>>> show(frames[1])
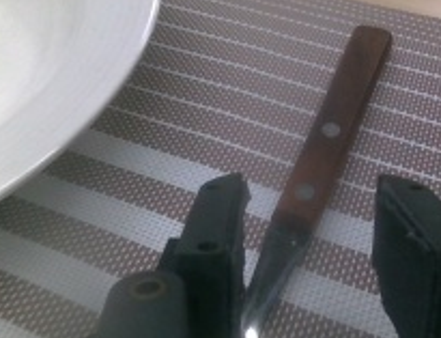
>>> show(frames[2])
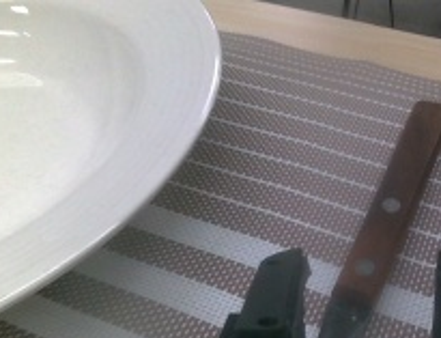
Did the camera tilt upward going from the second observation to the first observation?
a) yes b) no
b)
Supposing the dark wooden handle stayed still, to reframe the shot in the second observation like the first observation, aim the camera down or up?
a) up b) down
b)
